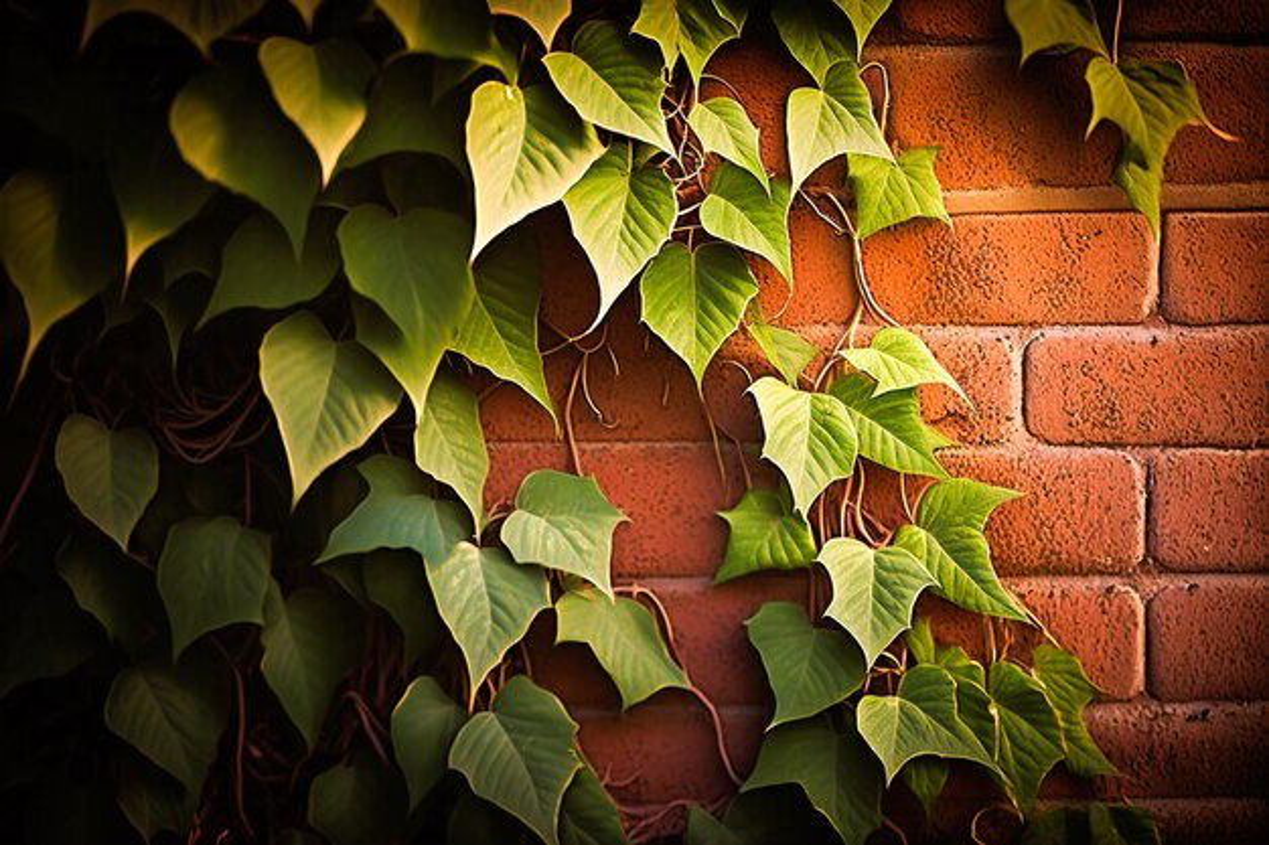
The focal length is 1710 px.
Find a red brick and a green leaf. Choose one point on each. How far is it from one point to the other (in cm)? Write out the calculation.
Red brick: at (1016, 270), depth ≈ 104.3 cm
Green leaf: at (410, 286), depth ≈ 97.2 cm
Difference in the image plane ≈ 36.0 cm
Depth difference = 104.3 - 97.2 = 7.1 cm
Straight-line distance = √(difference in the image plane² + depth difference²) = √(36.0² + 7.1²) = 36.7 cm
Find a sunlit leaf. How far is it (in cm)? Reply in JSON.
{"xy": [619, 643], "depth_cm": 102.2}
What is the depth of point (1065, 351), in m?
1.042
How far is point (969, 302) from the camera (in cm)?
104.6
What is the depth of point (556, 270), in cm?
104.8
